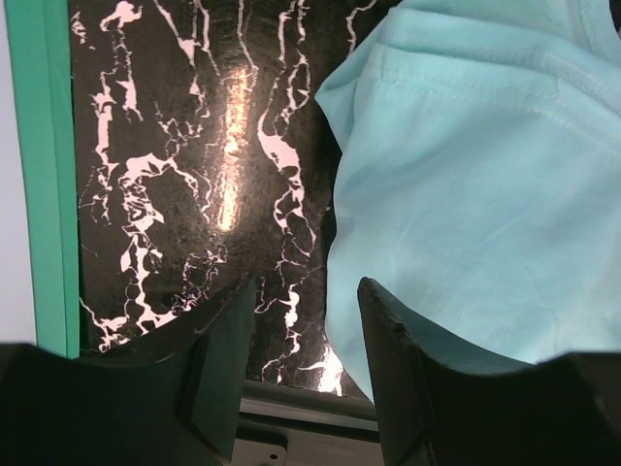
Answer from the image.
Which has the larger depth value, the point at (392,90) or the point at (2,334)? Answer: The point at (2,334)
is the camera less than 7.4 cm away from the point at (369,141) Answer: No
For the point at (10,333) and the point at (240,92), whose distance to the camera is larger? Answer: The point at (10,333)
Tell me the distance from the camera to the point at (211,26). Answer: 19 cm
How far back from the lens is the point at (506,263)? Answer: 17 cm
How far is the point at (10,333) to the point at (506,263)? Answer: 33 cm
